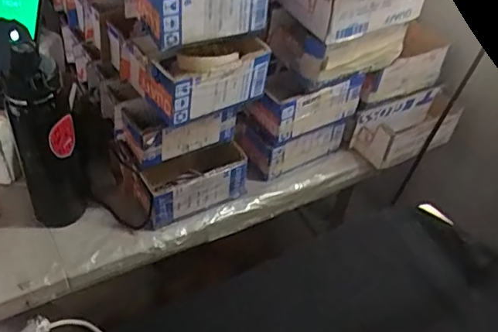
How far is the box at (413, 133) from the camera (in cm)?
85.8
